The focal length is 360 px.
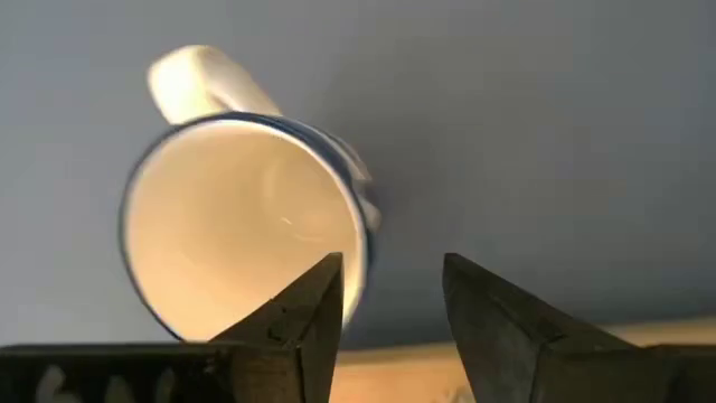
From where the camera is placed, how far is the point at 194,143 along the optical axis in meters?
0.129

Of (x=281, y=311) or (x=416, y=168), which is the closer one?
(x=281, y=311)

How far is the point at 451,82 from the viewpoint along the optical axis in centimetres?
20.0

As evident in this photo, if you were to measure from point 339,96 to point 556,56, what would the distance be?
0.390 feet

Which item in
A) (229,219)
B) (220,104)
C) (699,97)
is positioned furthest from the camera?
(699,97)

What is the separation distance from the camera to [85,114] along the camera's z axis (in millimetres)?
226

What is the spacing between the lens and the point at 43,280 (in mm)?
255

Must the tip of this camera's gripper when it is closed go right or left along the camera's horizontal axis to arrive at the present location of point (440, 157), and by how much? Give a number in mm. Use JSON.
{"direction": "right", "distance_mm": 35}

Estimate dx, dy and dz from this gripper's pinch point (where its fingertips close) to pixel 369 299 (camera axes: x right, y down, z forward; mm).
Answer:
(-5, 41, 123)

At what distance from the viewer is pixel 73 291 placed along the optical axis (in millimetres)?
254

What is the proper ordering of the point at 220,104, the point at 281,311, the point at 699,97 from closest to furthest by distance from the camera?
the point at 281,311, the point at 220,104, the point at 699,97

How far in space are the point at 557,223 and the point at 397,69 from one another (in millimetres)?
128

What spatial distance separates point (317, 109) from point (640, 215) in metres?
0.195

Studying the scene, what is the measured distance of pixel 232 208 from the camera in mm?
160

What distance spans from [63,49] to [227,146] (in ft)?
0.553

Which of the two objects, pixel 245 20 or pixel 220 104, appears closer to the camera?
pixel 220 104

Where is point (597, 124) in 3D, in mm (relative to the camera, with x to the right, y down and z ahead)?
(129, -44, 196)

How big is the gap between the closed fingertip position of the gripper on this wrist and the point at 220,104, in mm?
90

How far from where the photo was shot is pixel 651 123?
19.3cm

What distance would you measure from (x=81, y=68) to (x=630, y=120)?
0.321 m

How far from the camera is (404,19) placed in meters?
0.195

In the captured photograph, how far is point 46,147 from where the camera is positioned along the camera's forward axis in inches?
9.17

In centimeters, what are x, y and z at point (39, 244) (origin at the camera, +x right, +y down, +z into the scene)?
(-22.3, 2.8, 24.9)

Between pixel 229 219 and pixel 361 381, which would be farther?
pixel 361 381

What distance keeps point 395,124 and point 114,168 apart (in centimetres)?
18.1

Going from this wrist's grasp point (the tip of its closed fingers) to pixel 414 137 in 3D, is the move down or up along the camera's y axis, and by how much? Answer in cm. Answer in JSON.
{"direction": "up", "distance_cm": 5.8}

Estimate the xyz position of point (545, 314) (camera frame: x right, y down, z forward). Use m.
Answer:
(0.035, 0.021, 0.068)
